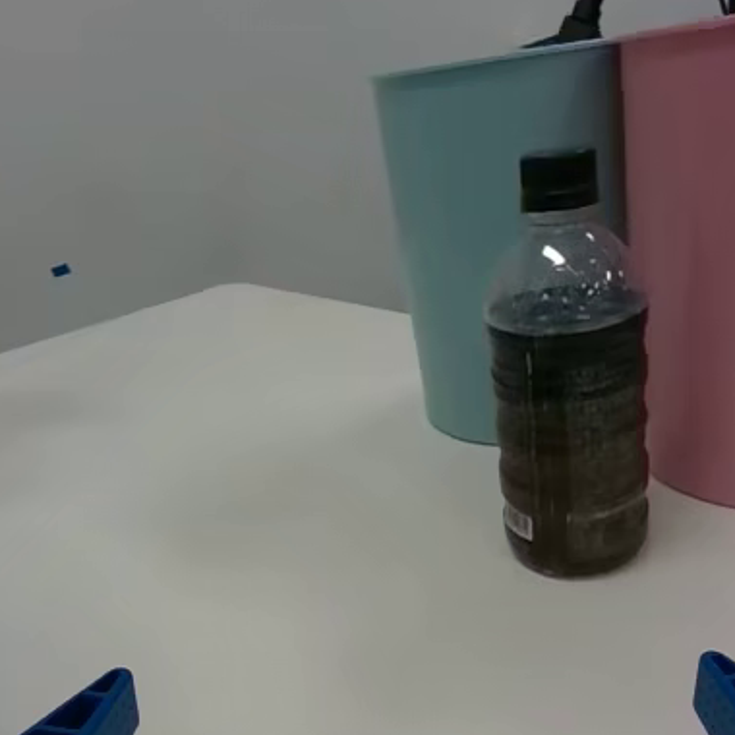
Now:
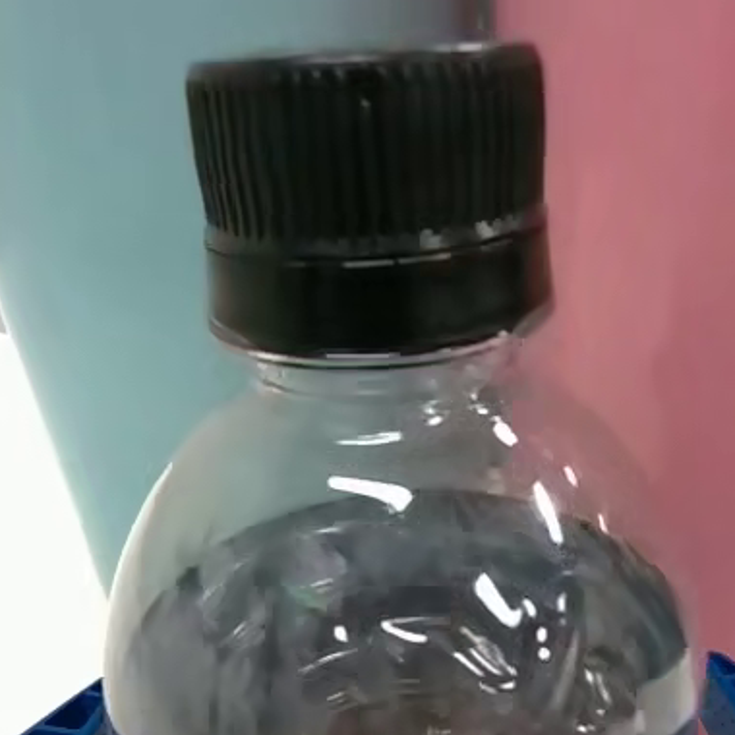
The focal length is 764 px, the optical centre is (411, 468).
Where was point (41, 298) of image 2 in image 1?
[427, 241]
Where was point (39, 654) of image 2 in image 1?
[394, 431]
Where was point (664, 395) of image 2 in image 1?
[674, 258]
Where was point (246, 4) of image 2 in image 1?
[525, 120]
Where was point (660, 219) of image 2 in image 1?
[668, 191]
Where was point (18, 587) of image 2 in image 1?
[378, 409]
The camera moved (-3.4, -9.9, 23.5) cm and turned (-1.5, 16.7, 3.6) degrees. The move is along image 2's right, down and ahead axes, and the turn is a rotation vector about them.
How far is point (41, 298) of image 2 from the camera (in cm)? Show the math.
Same point in image 1: (427, 241)
Lens distortion: small
With the camera's turn undone = (427, 241) rotated by (1.5, -16.7, -3.6) degrees = (182, 216)
Shift in x = 182 - 41 = 141 px
Pixels from centre = 182 - 411 = -229 px
Depth = (focal length * move right - pixels from centre * move ahead) / shift = (764 * (-3.4) - (-229) * 23.5) / 141 = (-2597.6 - (-5381.5)) / 141 = 2783.9 / 141 = 19.7 cm
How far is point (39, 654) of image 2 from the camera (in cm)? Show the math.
Same point in image 1: (394, 431)
Lens distortion: small
With the camera's turn undone = (394, 431) rotated by (1.5, -16.7, -3.6) degrees = (160, 417)
Shift in y = 417 - 654 = -237 px
Pixels from centre = 417 - 468 = -51 px
Depth = (focal length * move down - pixels from centre * move ahead) / shift = (764 * (-9.9) - (-51) * 23.5) / (-237) = (-7563.6 - (-1198.5)) / (-237) = -6365.1 / (-237) = 26.9 cm
